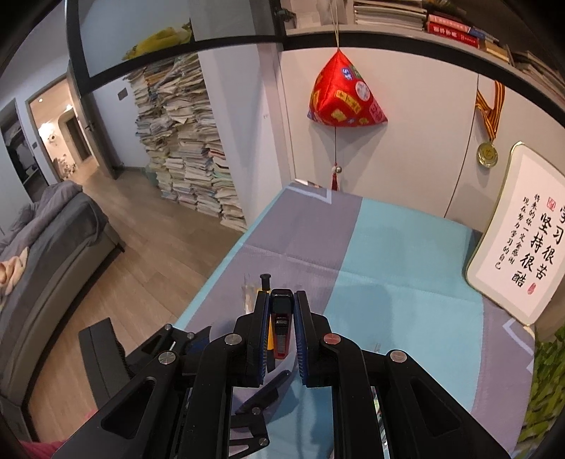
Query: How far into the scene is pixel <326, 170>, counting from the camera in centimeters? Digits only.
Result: 65.2
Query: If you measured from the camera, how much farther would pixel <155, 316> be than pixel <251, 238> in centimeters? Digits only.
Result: 47.9
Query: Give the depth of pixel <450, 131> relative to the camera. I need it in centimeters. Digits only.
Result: 35.8
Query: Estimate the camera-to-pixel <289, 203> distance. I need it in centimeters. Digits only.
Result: 43.2
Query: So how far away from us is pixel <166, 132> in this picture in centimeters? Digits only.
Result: 94.8
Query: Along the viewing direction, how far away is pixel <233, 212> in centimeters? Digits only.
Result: 111.8
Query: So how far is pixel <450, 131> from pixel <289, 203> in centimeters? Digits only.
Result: 44.7
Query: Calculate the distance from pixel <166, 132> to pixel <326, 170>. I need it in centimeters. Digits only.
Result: 89.1
